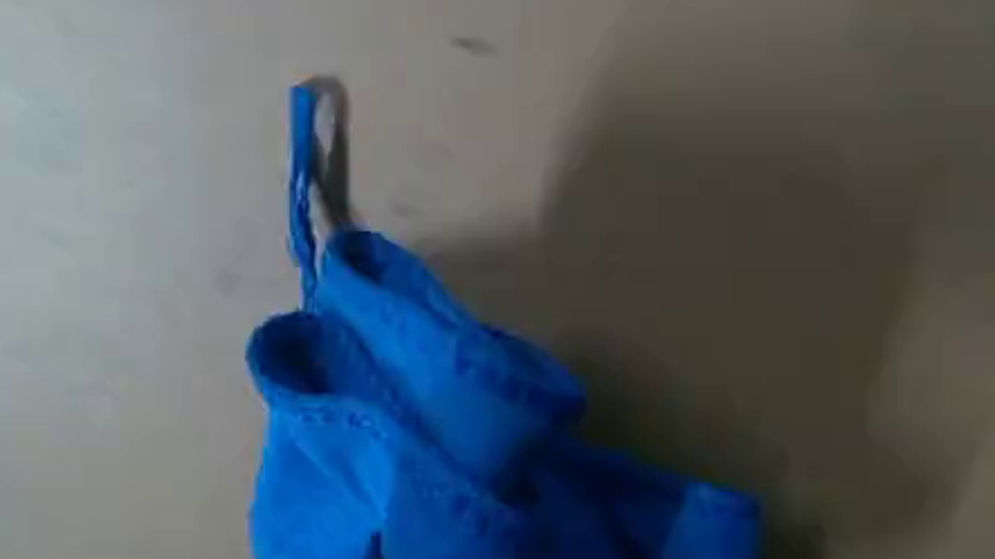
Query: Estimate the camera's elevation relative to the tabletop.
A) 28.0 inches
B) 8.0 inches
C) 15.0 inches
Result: B) 8.0 inches
